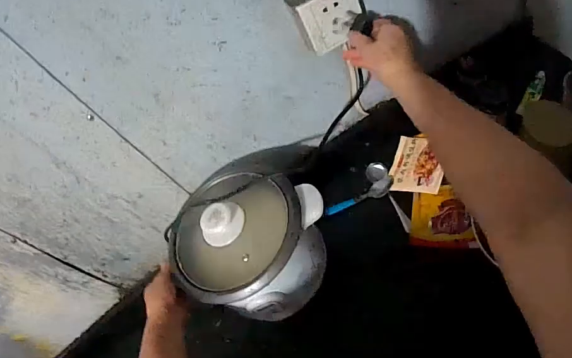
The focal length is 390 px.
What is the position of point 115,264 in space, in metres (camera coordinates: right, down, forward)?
(-0.305, 0.142, 0.635)

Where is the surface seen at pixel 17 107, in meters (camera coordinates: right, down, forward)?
(-0.319, -0.104, 0.386)

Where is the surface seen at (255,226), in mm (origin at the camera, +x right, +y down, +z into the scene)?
(-39, 60, 492)

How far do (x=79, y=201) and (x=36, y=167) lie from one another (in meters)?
0.094

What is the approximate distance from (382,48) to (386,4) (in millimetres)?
202

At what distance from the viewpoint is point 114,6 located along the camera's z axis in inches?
15.08

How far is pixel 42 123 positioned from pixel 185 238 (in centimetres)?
25.6

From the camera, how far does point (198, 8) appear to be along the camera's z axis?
0.435 meters

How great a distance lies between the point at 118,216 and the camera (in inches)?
22.72

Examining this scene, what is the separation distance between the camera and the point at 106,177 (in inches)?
20.69

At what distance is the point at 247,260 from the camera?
18.60 inches

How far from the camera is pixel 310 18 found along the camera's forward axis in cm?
46.8

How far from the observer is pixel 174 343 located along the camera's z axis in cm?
41.1

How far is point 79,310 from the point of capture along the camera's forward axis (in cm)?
66.0

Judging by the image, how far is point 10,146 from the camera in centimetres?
40.7
